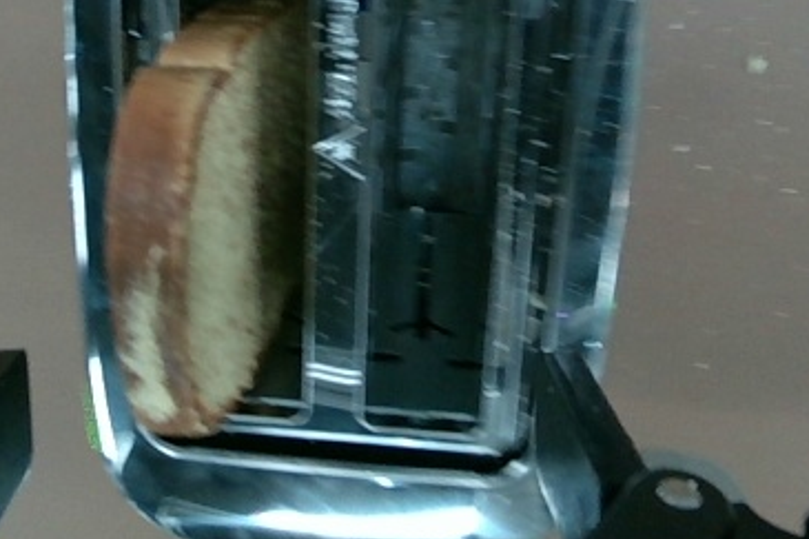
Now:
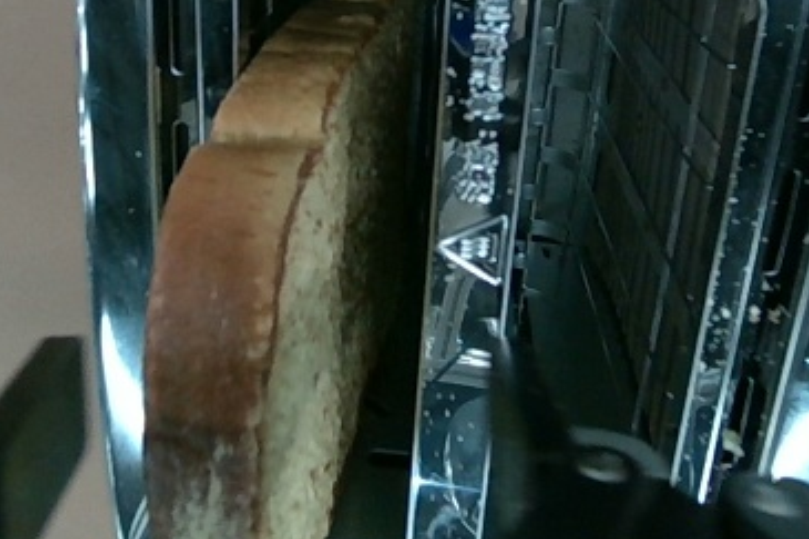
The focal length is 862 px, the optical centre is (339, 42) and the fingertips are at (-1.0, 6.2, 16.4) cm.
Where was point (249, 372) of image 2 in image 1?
[173, 197]
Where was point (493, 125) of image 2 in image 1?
[350, 61]
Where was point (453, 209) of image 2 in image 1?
[325, 122]
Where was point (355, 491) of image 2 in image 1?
[272, 369]
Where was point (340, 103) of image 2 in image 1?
[248, 51]
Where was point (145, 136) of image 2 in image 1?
[112, 75]
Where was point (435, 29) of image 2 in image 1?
[311, 1]
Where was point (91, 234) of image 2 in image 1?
[75, 147]
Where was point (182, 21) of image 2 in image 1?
out of view
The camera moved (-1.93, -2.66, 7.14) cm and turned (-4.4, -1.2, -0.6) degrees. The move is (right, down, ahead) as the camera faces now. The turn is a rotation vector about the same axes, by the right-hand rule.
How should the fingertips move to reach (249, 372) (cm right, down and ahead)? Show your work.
Same point in image 1: (173, 197)
Lens distortion: small
Corrected for the turn = (173, 197) rotated by (4.4, 1.2, 0.6) degrees = (192, 127)
Parallax in y = 127 − 372 = -245 px
Pixels from centre = 127 − 42 = 85 px
Depth = (focal length × move down − pixels from centre × move ahead) ÷ parallax = (862 × (-2.66) − 85 × 7.14) ÷ (-245) = (-2292.92 − 606.9) ÷ (-245) = -2899.82 ÷ (-245) = 11.8 cm
Right of the camera = (x − centre x) × depth ÷ focal length = (249 − 339) × 11.8 ÷ 862 = -1.2 cm
Down from the camera = (y − centre y) × depth ÷ focal length = (372 − 42) × 11.8 ÷ 862 = 4.5 cm
Offset = (right, down, depth) − fingertips = (-1.2, 4.5, 11.8) − (-1.0, 6.2, 16.4) = (-0.2, -1.7, -4.6) cm
Between the fingers? no
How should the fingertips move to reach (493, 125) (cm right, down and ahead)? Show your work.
Same point in image 1: (350, 61)
Lens distortion: small
Corrected for the turn = (350, 61) rotated by (4.4, 1.2, 0.6) degrees = (368, -5)
Parallax in y = -5 − 125 = -130 px
Pixels from centre = -5 − 42 = -47 px
Depth = (focal length × move down − pixels from centre × move ahead) ÷ parallax = (862 × (-2.66) − (-47) × 7.14) ÷ (-130) = (-2292.92 − (-335.58)) ÷ (-130) = -1957.34 ÷ (-130) = 15.1 cm
Right of the camera = (x − centre x) × depth ÷ focal length = (493 − 339) × 15.1 ÷ 862 = 2.7 cm
Down from the camera = (y − centre y) × depth ÷ focal length = (125 − 42) × 15.1 ÷ 862 = 1.5 cm
Offset = (right, down, depth) − fingertips = (2.7, 1.5, 15.1) − (-1.0, 6.2, 16.4) = (3.7, -4.7, -1.3) cm
Between the fingers? no
